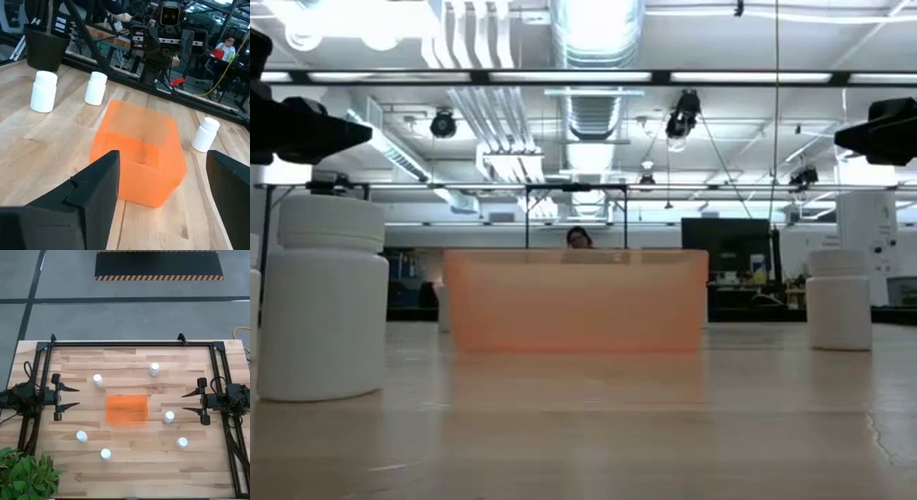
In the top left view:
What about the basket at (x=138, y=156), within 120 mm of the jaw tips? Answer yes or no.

No.

